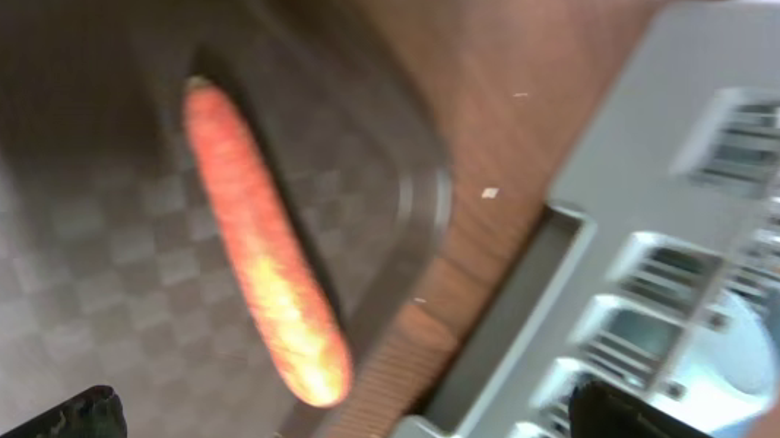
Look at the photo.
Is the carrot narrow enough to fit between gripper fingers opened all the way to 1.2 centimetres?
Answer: Nope.
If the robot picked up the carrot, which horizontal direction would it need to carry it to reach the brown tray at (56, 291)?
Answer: Left.
